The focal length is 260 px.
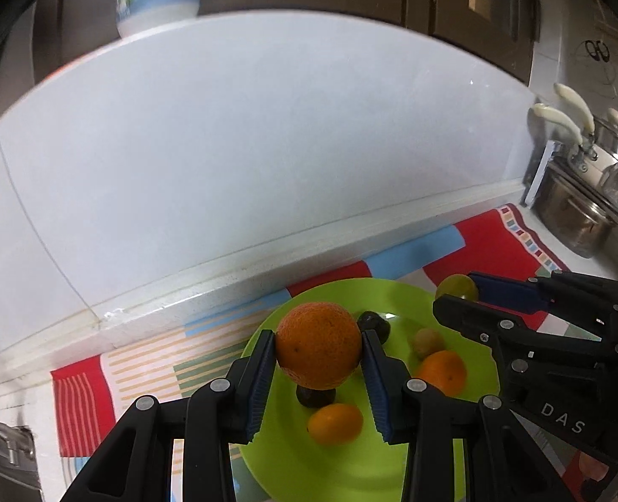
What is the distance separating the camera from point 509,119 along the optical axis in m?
0.26

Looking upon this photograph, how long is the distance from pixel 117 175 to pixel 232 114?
84 millimetres

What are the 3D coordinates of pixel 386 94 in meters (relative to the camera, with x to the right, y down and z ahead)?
(0.061, -0.130, 0.179)

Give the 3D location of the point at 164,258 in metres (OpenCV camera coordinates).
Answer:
(-0.116, 0.004, 0.186)

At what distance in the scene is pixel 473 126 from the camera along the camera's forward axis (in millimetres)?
244

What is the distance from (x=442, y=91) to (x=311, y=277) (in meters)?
0.23

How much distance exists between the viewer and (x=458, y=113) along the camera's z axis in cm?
22.1

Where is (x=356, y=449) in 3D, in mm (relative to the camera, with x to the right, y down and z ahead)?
(33, 141, 143)

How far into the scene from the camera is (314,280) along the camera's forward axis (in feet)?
0.83

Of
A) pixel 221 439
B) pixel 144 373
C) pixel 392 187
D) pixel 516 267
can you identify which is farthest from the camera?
pixel 516 267

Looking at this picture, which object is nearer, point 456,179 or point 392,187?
point 392,187

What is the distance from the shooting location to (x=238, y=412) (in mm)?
65

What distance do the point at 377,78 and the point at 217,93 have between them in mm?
120

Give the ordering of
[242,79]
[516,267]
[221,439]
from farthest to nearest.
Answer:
[516,267] > [242,79] > [221,439]

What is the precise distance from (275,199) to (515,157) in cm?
43.1

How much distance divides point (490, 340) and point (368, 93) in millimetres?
187

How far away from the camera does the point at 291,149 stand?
182mm

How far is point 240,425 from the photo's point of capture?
6.1 centimetres

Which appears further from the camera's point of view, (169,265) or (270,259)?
(270,259)

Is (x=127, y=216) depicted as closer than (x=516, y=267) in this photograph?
Yes

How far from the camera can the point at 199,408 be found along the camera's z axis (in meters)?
0.06

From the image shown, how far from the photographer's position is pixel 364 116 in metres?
0.19

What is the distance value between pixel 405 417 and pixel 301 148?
0.18 meters
